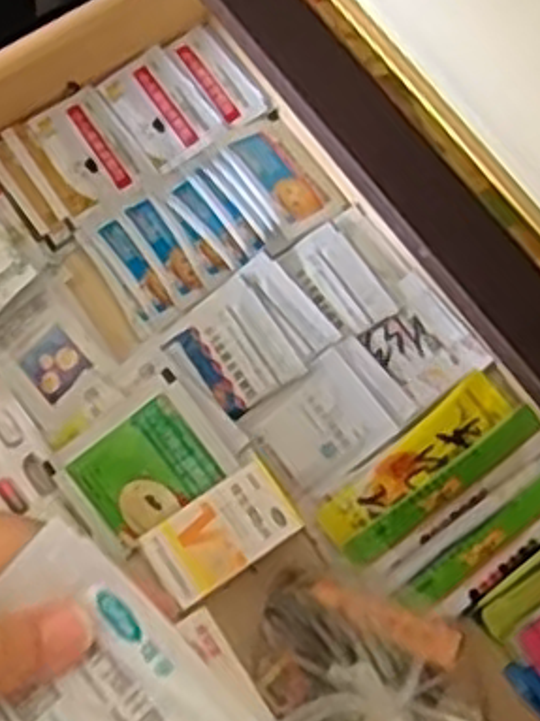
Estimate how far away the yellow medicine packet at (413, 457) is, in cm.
50.9
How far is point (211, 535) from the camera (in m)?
0.471
